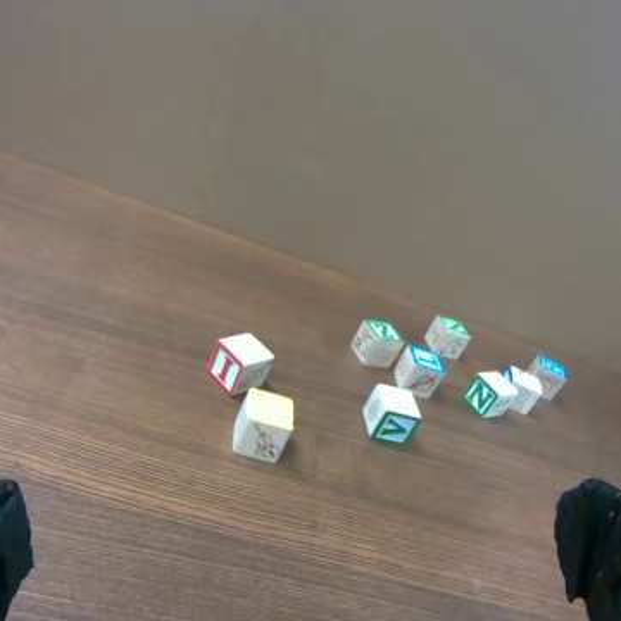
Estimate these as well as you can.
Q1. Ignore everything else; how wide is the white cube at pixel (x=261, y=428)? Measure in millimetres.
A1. Somewhere near 34 mm.

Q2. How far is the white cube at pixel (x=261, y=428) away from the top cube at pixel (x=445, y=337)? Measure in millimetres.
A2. The distance is about 279 mm.

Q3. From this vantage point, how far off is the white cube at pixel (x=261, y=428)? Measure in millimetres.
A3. 336 mm, roughly.

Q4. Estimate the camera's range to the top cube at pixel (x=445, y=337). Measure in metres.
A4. Roughly 0.555 m.

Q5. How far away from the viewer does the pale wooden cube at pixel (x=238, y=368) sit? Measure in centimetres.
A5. Estimated at 37.8 cm.

